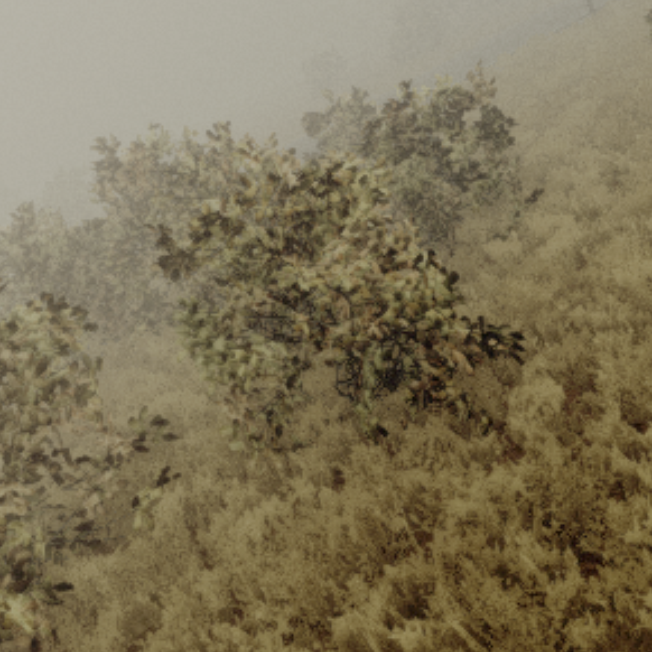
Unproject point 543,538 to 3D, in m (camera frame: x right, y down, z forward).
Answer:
(1.44, 1.37, 5.28)

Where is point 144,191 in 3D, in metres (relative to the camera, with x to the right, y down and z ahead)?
(-3.10, -2.33, 11.73)

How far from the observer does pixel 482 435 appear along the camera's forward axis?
6.51 meters

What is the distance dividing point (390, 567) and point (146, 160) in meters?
8.51

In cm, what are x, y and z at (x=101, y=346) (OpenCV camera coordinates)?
(-423, 29, 1334)

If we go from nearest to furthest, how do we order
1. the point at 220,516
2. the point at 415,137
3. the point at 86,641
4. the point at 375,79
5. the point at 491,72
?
1. the point at 86,641
2. the point at 220,516
3. the point at 415,137
4. the point at 491,72
5. the point at 375,79

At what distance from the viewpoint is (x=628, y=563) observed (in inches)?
174

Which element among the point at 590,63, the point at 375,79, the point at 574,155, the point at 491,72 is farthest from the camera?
the point at 375,79

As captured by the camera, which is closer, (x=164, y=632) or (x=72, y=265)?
(x=164, y=632)

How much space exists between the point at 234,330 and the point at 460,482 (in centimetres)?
240

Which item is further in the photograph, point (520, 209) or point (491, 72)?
point (491, 72)

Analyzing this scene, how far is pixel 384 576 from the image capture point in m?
5.44

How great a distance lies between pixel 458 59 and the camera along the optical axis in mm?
30616

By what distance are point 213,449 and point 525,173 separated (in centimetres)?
720

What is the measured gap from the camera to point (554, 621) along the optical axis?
4264mm

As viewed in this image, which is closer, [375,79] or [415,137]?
[415,137]

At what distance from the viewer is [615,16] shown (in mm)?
22385

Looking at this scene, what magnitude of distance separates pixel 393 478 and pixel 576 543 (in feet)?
4.92

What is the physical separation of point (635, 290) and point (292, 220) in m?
3.41

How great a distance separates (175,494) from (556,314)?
4206 mm

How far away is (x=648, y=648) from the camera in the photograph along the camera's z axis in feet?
14.7

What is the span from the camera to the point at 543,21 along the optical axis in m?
29.4
